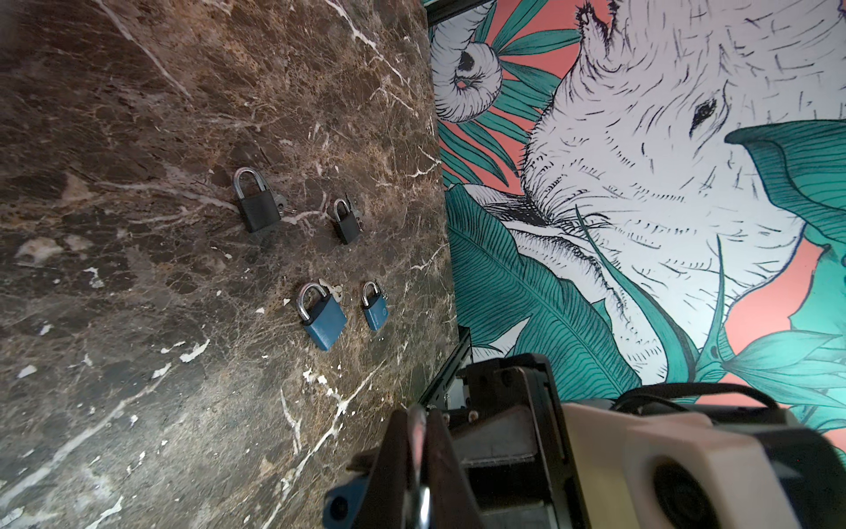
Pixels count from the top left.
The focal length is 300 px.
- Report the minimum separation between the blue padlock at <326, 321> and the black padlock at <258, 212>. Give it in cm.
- 6.5 cm
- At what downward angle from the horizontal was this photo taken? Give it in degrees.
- 26°
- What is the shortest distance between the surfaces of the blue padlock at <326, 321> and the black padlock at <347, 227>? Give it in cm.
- 6.3 cm
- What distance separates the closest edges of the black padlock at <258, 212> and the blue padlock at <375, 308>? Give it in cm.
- 15.3 cm
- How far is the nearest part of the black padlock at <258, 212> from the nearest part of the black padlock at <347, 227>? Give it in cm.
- 8.5 cm
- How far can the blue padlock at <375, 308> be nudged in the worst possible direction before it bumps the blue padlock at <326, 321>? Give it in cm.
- 5.5 cm
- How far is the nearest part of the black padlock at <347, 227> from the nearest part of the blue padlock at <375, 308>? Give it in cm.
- 6.7 cm
